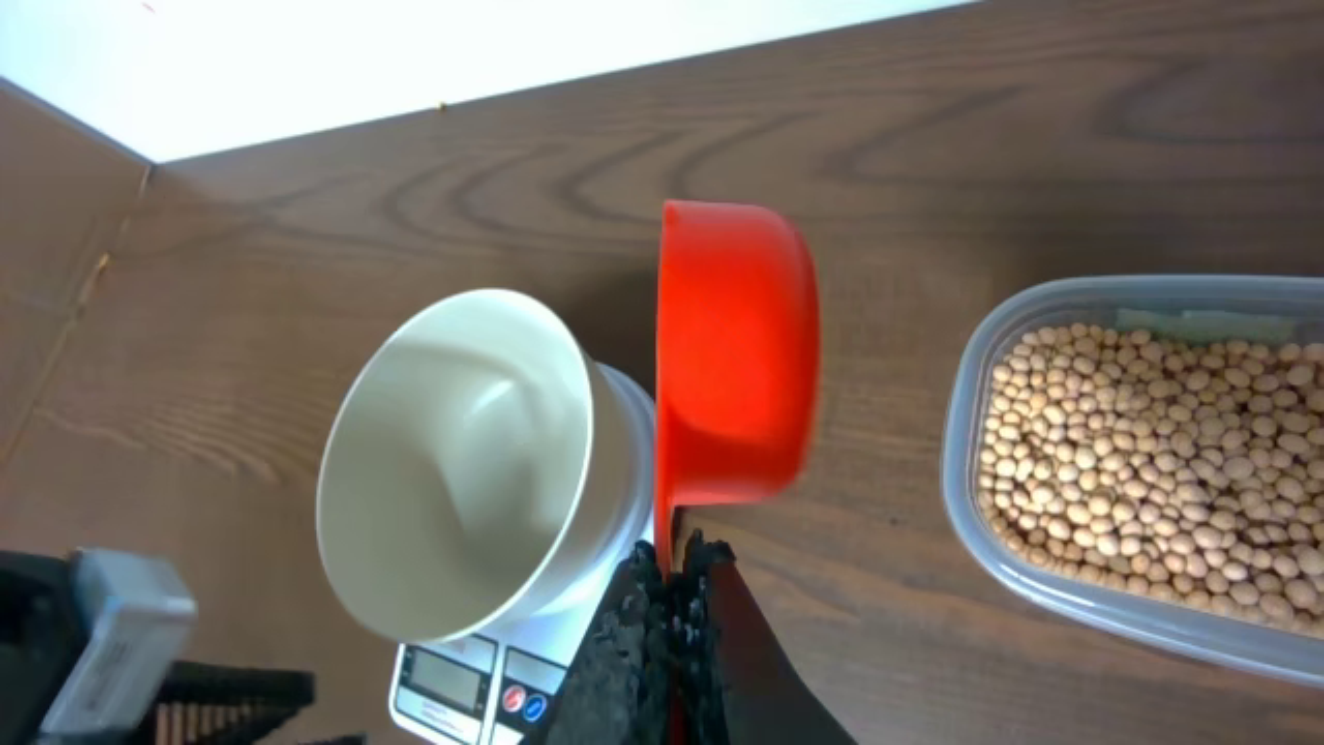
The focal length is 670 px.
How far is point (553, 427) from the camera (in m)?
0.367
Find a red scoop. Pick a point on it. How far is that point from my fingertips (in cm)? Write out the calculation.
Where the fingertips would meet: pixel (654, 615), depth ≈ 9.5 cm
Red scoop: pixel (737, 354), depth ≈ 9.3 cm
Forward = object depth - fingertip depth = 9.3 - 9.5 = -0.2 cm
Right of the fingertips ≈ 1.1 cm
Down from the fingertips ≈ -3.7 cm
Total distance = √(forward² + right² + down²) = √((-0.2)² + 1.1² + (-3.7)²) = 3.9 cm
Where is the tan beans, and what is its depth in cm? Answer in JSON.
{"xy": [1159, 456], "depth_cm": 22.5}
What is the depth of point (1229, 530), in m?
0.211
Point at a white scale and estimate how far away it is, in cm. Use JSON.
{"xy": [460, 683], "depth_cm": 36.3}
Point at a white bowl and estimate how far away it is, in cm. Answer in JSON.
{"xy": [466, 466], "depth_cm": 38.4}
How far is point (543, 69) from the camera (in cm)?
52.1
